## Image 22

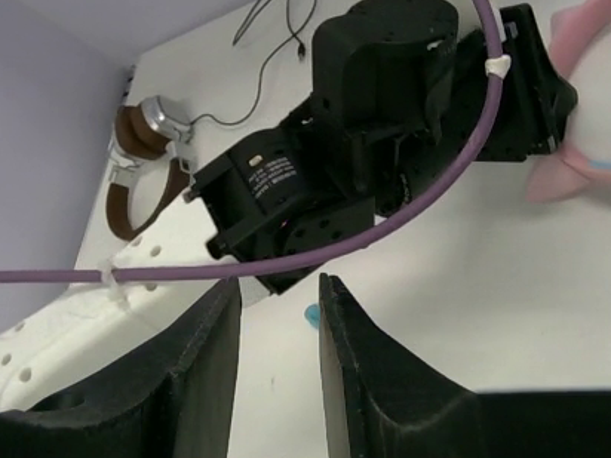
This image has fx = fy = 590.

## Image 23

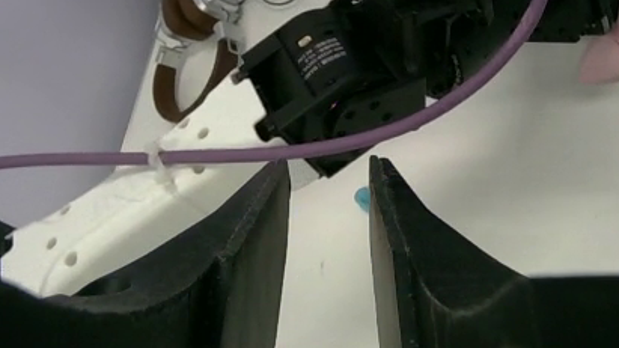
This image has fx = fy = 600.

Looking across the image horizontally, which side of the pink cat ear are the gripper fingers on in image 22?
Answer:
left
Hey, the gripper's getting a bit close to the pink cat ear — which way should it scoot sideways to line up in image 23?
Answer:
right
